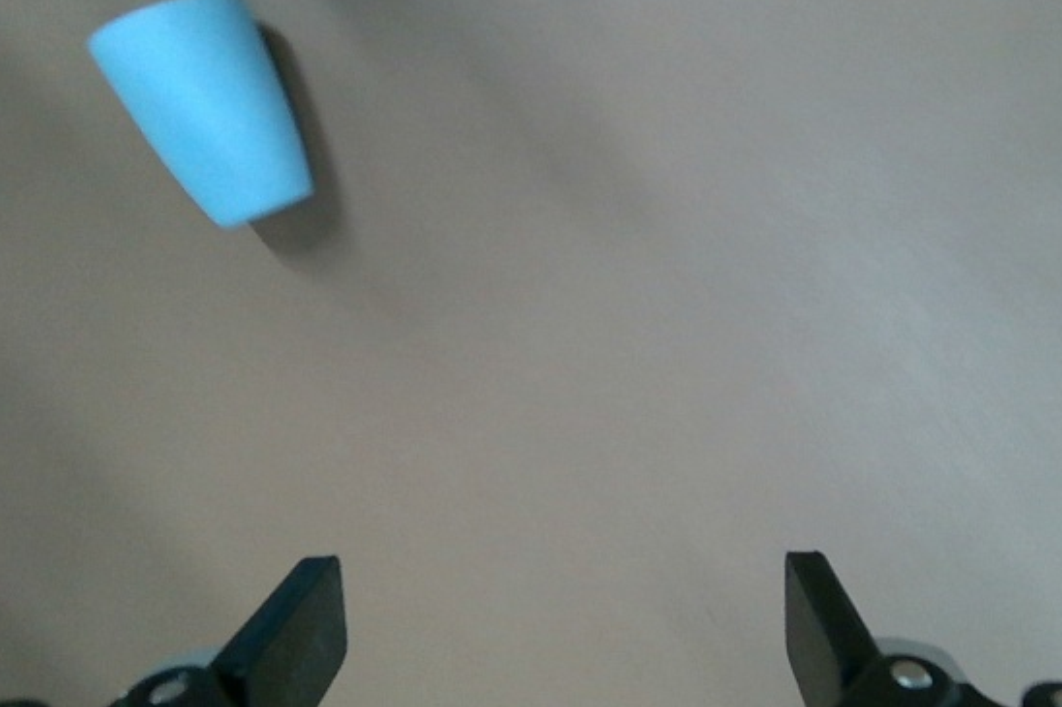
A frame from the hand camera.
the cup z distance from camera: 38.3 cm
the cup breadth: 7.4 cm
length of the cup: 11.5 cm
